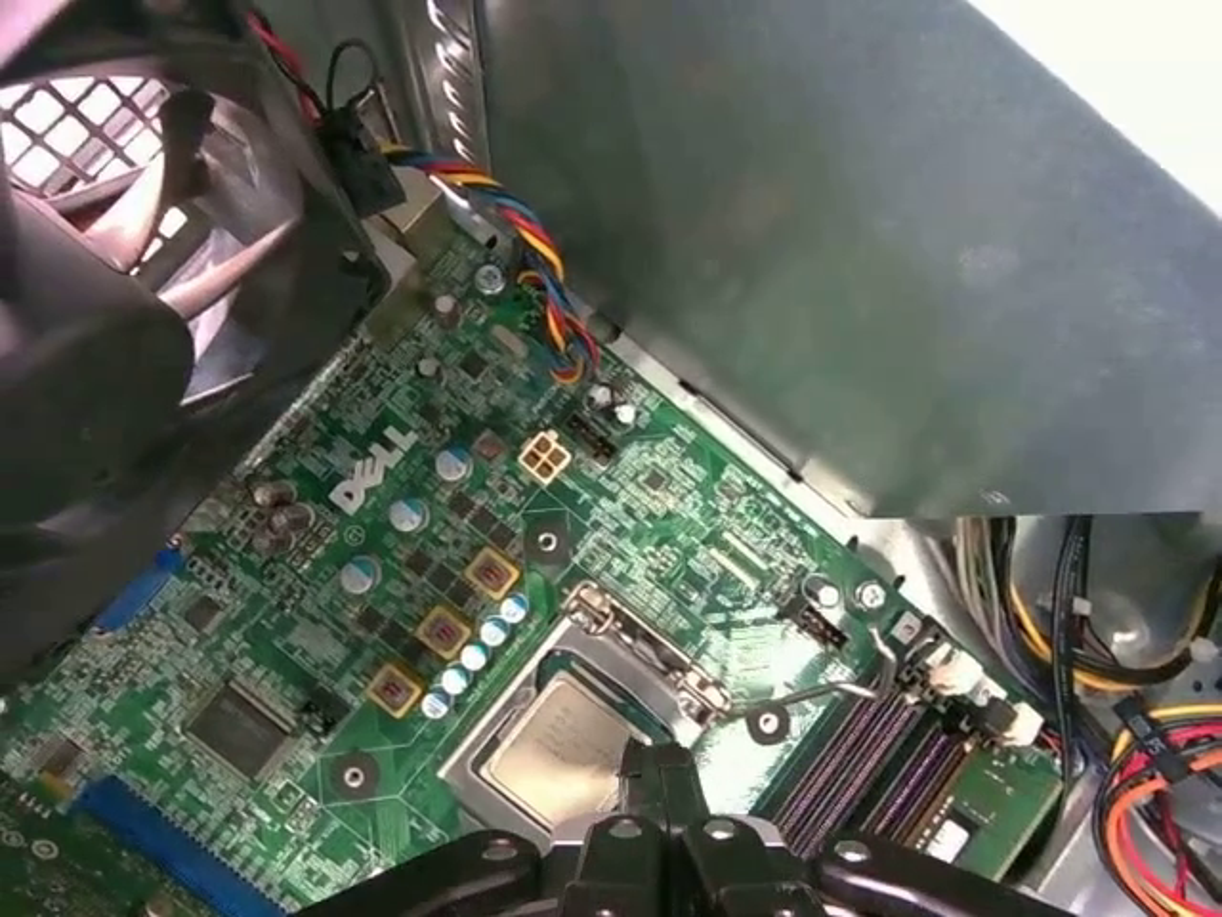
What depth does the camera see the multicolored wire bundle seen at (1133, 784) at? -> Approx. 17.6 centimeters.
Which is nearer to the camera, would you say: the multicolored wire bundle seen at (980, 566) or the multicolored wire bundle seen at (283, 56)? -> The multicolored wire bundle seen at (283, 56).
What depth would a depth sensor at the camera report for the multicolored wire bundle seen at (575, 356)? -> Approx. 20.2 centimeters.
